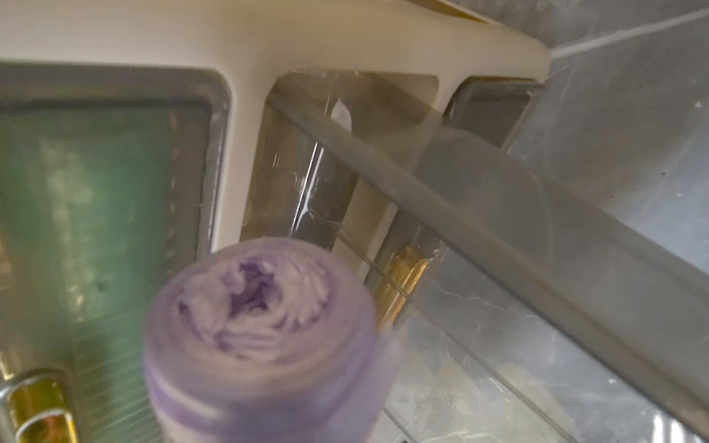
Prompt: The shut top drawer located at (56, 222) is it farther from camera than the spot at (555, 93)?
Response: Nope

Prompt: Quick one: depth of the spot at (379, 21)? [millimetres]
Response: Approx. 103 millimetres

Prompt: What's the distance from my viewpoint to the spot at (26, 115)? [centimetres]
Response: Approx. 5.6 centimetres

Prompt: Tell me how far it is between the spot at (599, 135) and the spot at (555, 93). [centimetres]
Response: Approx. 2.5 centimetres

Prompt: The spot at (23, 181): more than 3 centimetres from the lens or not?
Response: Yep

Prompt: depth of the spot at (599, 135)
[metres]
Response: Approx. 0.190 metres

